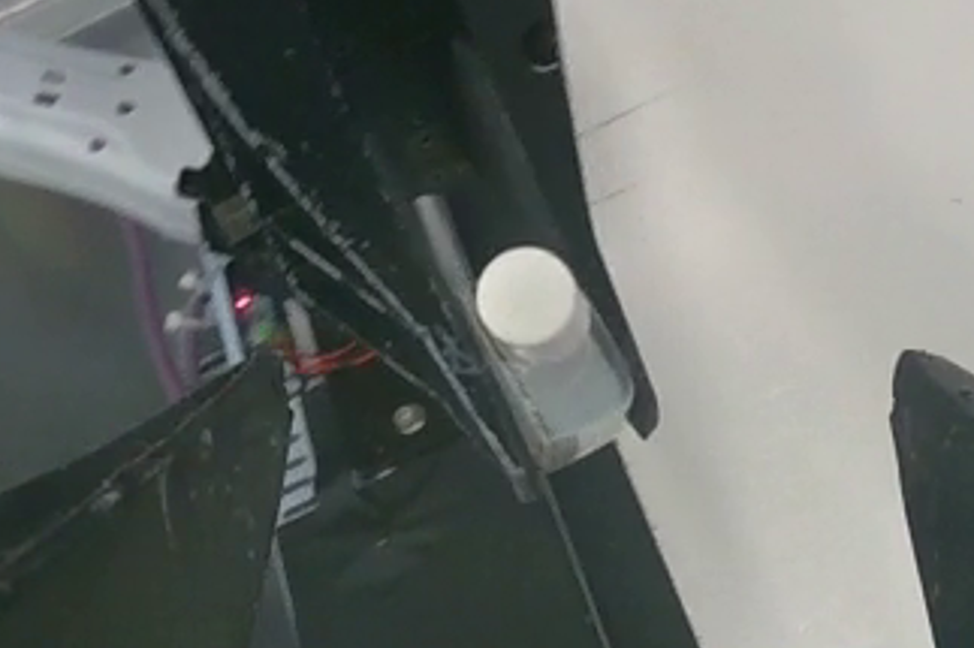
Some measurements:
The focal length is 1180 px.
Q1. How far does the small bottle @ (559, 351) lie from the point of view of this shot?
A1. 18.3 cm

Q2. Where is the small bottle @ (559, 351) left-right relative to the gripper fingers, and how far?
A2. Left: 0.5 cm

